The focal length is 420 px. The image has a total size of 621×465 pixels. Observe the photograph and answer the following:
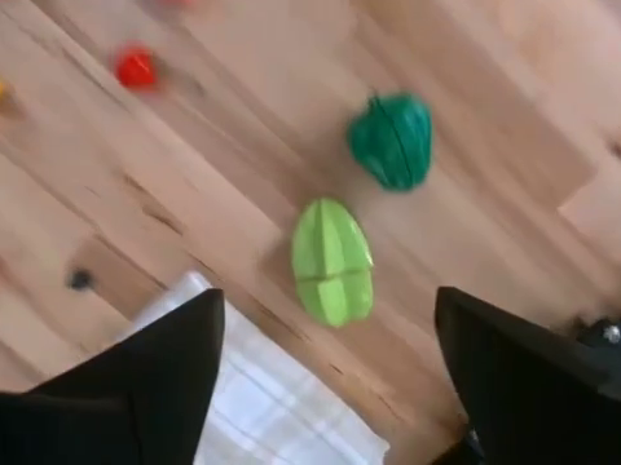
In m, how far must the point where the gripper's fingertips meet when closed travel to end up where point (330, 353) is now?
0.209

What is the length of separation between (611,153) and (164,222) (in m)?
0.292

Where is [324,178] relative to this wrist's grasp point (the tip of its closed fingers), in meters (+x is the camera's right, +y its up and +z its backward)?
(0.002, 0.054, -0.166)

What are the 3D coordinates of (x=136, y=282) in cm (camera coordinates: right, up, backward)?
(-12.6, -3.6, -29.8)

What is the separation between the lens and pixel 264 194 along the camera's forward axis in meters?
0.279

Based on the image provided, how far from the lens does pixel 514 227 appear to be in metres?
0.280

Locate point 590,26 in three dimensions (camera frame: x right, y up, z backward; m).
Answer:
(0.163, 0.120, -0.248)

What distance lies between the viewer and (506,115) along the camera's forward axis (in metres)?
0.262

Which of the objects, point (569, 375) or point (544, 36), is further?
point (544, 36)

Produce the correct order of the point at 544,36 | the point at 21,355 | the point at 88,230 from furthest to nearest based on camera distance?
the point at 21,355, the point at 88,230, the point at 544,36

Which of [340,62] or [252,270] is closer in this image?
[340,62]

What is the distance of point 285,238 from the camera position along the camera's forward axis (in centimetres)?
28.6

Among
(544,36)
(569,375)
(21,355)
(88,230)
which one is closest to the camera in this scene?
(569,375)

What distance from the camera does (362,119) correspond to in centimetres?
23.6

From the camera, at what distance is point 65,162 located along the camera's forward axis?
27.9 cm

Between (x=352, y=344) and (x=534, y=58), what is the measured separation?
0.218 m

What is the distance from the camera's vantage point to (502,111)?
261 millimetres

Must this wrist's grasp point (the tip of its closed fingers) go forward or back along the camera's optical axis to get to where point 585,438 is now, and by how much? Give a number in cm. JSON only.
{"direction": "back", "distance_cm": 4.9}

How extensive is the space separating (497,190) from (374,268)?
0.307ft

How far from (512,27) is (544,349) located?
0.239 metres

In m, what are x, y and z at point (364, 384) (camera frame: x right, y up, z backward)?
(0.040, -0.113, -0.312)

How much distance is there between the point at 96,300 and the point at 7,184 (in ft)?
0.335

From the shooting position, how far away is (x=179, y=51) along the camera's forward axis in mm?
258

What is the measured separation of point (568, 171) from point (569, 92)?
4.8 centimetres

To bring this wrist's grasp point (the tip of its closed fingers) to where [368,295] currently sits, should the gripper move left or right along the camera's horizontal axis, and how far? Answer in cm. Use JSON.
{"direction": "right", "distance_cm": 2.8}

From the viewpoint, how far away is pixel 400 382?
311 millimetres

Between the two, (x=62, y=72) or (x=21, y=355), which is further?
(x=21, y=355)
